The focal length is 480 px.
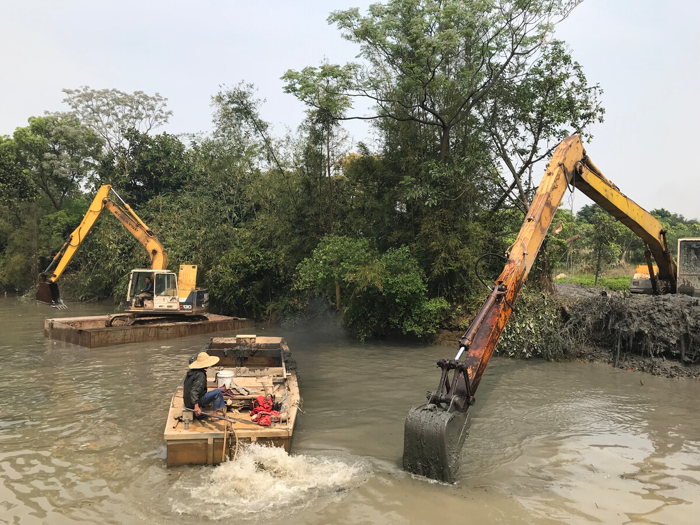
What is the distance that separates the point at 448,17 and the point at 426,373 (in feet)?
32.0

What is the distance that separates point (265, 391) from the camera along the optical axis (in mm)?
7730

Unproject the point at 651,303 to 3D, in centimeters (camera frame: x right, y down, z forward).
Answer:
(722, 98, 1148)

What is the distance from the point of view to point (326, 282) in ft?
52.2

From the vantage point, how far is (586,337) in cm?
1244

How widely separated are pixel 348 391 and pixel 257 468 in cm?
433

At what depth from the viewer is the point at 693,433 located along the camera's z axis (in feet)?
24.7

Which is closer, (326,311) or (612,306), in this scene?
(612,306)

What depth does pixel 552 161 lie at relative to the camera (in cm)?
872

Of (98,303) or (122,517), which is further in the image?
(98,303)

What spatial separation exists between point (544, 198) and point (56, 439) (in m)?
8.51

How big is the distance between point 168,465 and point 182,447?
1.06ft

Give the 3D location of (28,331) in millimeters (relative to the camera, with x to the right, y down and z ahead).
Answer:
(-11495, 2474, 17172)

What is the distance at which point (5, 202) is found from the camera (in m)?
20.1

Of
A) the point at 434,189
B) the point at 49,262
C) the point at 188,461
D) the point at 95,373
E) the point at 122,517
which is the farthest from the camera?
the point at 49,262

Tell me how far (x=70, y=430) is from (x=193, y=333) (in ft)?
31.1

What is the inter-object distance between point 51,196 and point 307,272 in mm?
27404

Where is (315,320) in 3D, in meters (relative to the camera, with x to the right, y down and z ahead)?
(-1.39, 2.33, 19.23)

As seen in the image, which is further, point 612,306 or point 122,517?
point 612,306

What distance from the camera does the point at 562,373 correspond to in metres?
11.3

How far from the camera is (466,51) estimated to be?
15.4 metres

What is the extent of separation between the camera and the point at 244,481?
5.49m

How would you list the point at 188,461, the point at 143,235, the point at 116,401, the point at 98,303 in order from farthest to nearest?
the point at 98,303 → the point at 143,235 → the point at 116,401 → the point at 188,461
